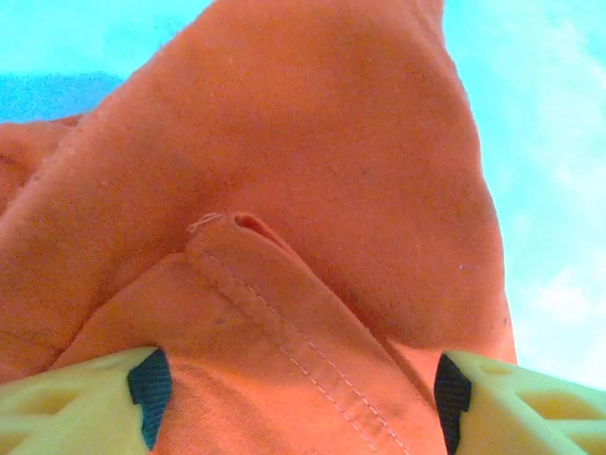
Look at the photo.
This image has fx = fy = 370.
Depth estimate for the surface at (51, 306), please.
about 8.4 centimetres
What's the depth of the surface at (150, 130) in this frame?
about 8.6 centimetres
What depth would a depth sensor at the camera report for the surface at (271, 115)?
about 9.8 centimetres
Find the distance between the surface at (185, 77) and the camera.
about 8.9 centimetres
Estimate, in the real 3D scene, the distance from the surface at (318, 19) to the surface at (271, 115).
about 2.8 centimetres
